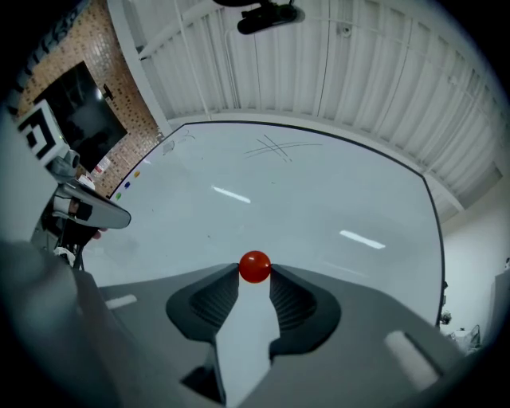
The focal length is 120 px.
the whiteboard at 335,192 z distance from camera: 29 cm
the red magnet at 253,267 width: 3 cm
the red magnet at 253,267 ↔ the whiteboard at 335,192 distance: 30 cm
